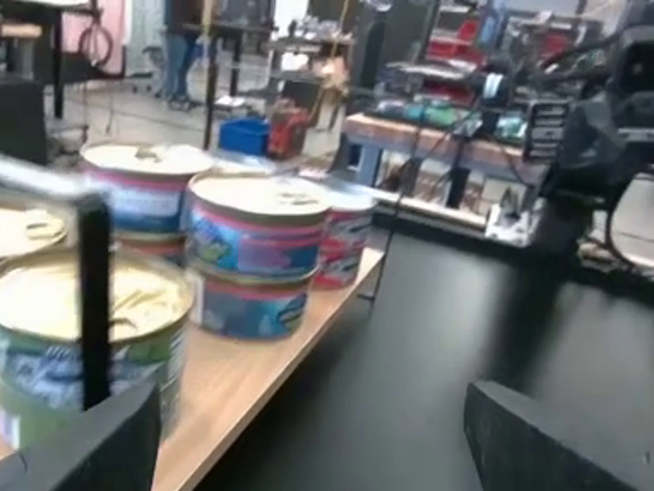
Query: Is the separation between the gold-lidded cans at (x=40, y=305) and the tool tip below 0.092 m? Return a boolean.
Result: false
